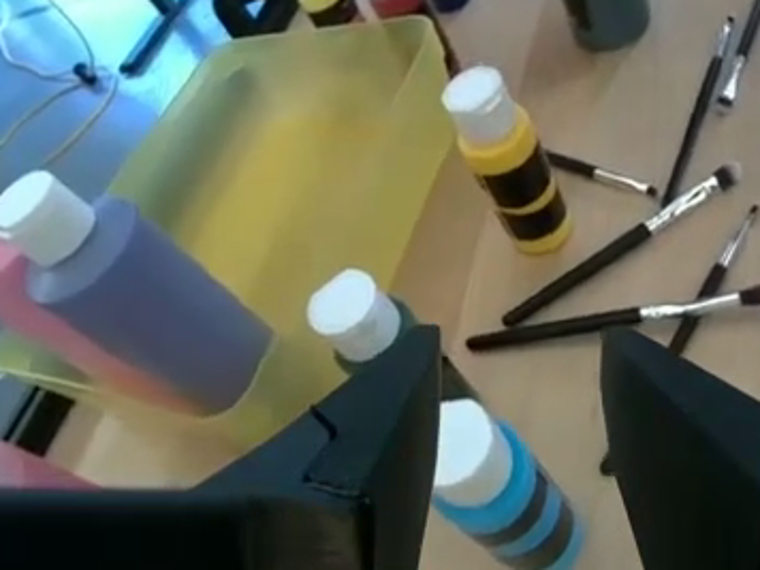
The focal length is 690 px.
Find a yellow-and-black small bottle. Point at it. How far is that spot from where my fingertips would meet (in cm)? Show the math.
Where the fingertips would meet: pixel (518, 356), depth ≈ 11.0 cm
Yellow-and-black small bottle: pixel (498, 139), depth ≈ 29.5 cm
Forward = object depth - fingertip depth = 29.5 - 11.0 = 18.5 cm
Right of the fingertips ≈ 0.9 cm
Down from the fingertips ≈ -6.0 cm
Straight-line distance = √(forward² + right² + down²) = √(18.5² + 0.9² + (-6.0)²) = 19.5 cm
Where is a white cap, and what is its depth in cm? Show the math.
Location: (43, 216)
Edge pixels: (6, 190), (78, 247)
Apparent span = √((78 - 6)² + (247 - 190)²) = 92 px
Real span ≈ 3.2 cm
Distance = focal length × real span / apparent span = 690 × 3.2 / 92 = 24.0 cm
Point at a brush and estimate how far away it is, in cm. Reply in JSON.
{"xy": [720, 182], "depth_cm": 33.0}
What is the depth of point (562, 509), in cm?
24.0
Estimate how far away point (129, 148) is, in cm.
235.9
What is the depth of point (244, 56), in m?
0.482
